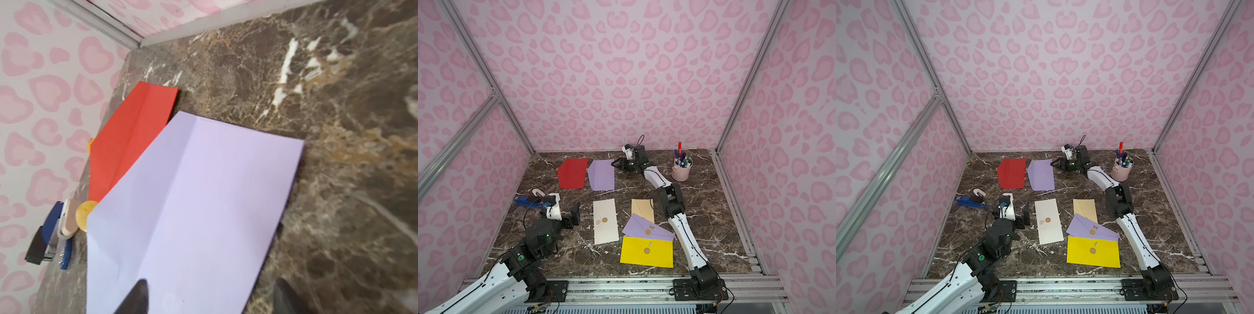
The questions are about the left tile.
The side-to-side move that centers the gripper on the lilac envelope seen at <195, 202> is 1.0 centimeters left.
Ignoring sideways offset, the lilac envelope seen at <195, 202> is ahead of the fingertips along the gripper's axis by 7.0 centimeters.
